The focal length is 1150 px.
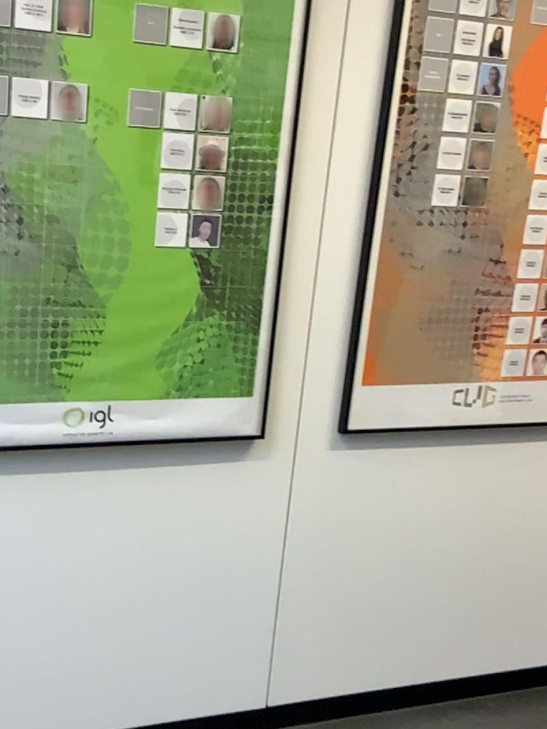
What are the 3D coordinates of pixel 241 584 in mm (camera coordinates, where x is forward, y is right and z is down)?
(2909, -82, 561)

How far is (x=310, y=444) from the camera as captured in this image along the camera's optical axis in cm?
291

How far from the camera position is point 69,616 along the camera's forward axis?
8.86 ft

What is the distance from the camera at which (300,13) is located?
259 cm

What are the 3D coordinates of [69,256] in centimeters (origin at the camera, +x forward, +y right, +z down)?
(246, -44, -23)

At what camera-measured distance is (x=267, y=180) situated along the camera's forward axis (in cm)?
265

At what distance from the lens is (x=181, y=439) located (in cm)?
271

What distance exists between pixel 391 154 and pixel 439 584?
3.99ft

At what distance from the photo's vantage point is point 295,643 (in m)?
3.04

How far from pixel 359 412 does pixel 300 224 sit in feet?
1.73

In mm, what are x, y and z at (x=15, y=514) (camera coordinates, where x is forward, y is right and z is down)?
(2569, -588, 341)

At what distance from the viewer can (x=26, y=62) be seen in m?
2.32

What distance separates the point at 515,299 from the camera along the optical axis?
308 cm

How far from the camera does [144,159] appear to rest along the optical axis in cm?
249
